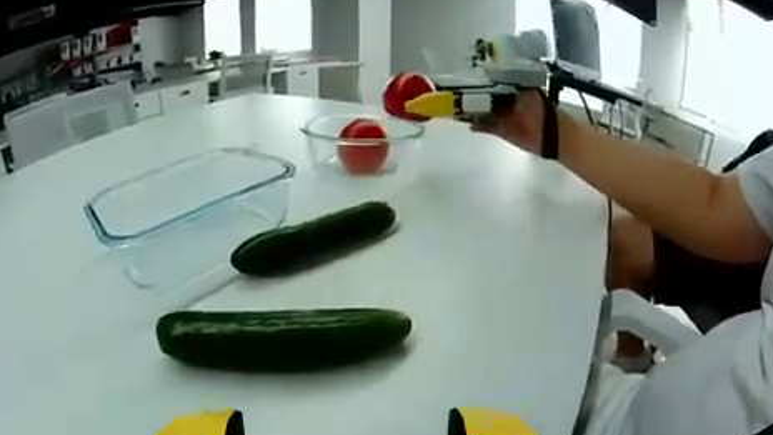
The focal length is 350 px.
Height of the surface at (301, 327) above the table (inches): 1
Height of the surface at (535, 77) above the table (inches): 6
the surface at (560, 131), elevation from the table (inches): 4
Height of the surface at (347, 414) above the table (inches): 0
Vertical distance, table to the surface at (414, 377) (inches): 0
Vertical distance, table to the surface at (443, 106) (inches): 4
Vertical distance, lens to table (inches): 7
